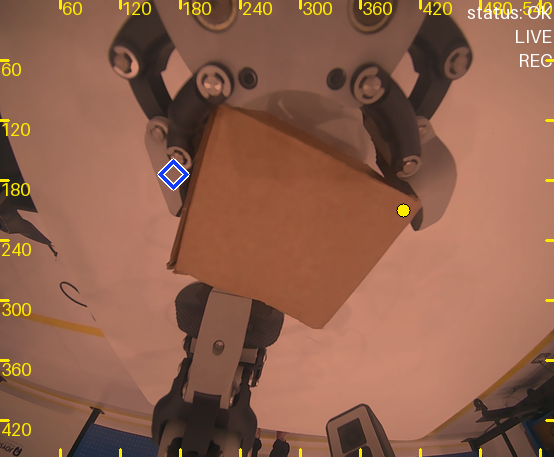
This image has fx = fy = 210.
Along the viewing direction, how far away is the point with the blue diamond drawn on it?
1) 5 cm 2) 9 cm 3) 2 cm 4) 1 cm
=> 2) 9 cm
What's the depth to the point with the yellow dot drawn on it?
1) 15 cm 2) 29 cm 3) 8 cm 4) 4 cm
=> 3) 8 cm
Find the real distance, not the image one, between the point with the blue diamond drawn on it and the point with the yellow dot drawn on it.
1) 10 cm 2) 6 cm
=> 1) 10 cm
